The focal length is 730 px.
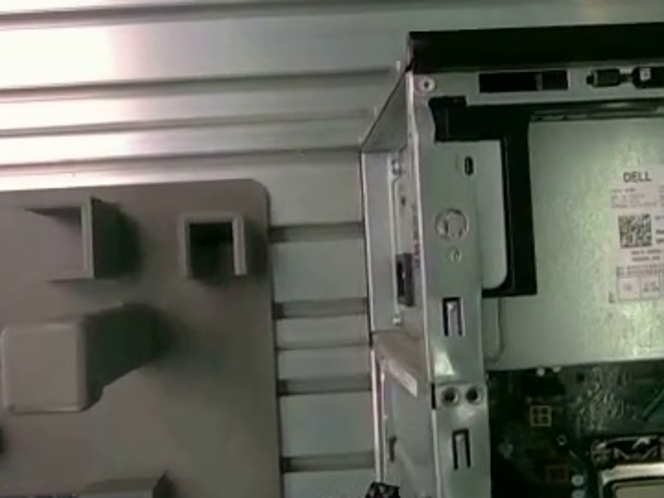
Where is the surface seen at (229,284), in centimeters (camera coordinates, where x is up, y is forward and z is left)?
(-1.8, 37.1, 5.2)

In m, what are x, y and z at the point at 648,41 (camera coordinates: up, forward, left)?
(0.062, 0.218, -0.094)

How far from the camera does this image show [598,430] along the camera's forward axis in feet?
1.208

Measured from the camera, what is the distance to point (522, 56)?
0.216 m

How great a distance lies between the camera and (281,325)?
1.242 feet

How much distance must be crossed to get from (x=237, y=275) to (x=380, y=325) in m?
0.081

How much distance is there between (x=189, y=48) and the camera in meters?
0.380

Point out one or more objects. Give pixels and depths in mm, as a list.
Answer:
- grey holder plate [220, 406]: 369 mm

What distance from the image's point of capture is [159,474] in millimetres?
365

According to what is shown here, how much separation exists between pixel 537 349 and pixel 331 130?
193mm

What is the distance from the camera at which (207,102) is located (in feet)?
1.245

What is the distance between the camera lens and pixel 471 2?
0.389m

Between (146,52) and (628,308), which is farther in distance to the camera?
(146,52)

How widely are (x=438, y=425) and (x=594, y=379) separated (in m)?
0.190

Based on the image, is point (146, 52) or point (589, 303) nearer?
point (589, 303)

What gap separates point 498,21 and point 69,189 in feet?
0.792

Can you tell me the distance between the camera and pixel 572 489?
1.193 feet
